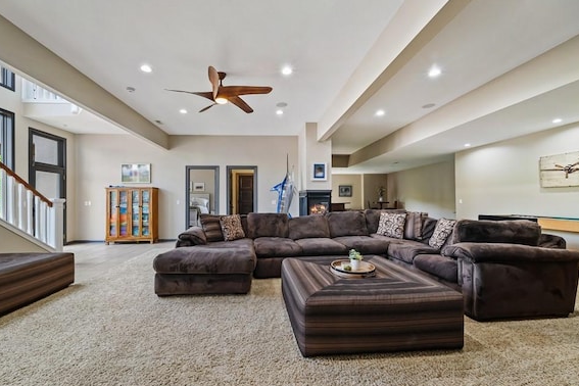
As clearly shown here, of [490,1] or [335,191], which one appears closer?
[490,1]

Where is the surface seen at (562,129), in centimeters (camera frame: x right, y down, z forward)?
(481, -113, 461)

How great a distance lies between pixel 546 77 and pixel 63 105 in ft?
25.9

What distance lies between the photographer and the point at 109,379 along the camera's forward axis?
137 centimetres

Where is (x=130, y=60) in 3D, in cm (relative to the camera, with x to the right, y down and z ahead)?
(-202, -167, 292)

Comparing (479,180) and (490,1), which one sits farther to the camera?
(479,180)

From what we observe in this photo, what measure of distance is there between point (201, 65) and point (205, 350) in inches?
124

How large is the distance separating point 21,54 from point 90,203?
4.58 metres

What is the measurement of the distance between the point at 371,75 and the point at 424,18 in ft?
2.88

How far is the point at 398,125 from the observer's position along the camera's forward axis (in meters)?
5.76

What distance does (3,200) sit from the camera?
10.3 feet

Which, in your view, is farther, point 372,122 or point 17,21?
point 372,122

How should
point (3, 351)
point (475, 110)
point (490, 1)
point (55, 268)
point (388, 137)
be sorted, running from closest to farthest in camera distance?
point (3, 351) < point (490, 1) < point (55, 268) < point (475, 110) < point (388, 137)

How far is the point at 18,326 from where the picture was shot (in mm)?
1917

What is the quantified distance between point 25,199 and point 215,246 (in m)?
3.06

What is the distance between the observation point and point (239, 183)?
8.93 meters

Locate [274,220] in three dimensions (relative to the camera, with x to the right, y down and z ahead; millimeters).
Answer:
(-287, 470, 4173)

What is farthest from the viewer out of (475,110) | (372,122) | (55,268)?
(372,122)

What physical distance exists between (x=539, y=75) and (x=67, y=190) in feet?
29.4

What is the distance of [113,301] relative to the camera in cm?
244

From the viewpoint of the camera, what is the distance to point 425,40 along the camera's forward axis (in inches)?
84.4

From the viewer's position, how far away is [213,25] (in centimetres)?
236

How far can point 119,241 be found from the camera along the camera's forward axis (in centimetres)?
571
